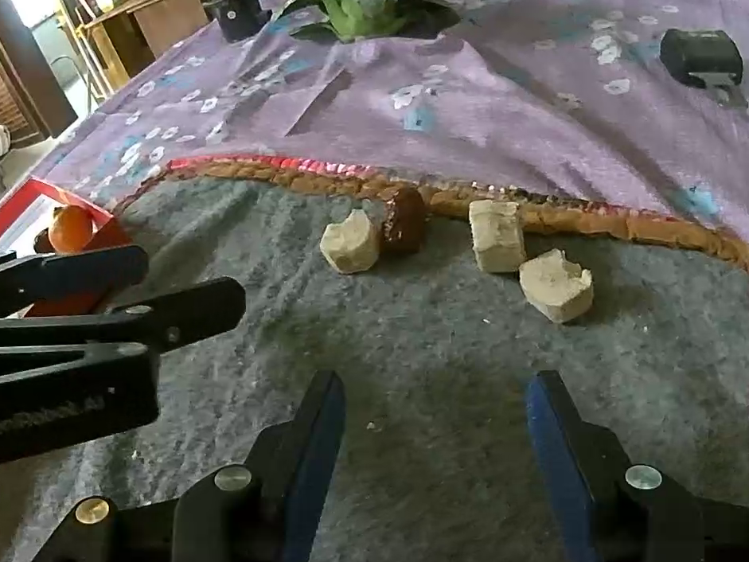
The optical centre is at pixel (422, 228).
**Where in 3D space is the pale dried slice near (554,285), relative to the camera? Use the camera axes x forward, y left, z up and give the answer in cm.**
17.0, -4.4, -0.9

